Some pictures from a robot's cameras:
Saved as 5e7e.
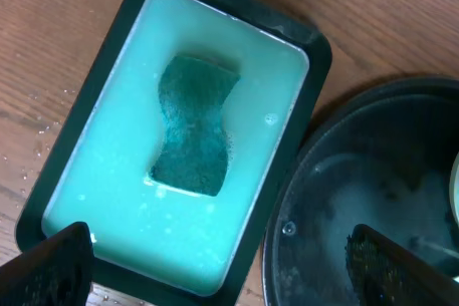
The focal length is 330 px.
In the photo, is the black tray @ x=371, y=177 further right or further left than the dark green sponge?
right
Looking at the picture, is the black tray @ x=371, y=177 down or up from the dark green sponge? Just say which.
down
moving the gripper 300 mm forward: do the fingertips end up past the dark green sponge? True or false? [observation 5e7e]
True
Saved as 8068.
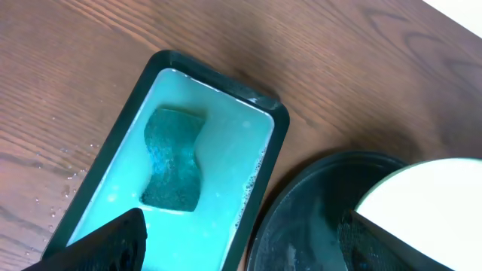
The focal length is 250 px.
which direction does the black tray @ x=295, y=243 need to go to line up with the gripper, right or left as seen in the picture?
left
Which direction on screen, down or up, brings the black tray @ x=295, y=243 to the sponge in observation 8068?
up
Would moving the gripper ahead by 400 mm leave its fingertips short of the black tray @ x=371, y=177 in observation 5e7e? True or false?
False
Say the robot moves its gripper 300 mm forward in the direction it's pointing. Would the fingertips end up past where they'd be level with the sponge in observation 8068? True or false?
True
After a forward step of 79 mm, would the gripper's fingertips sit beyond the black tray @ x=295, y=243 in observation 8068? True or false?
False
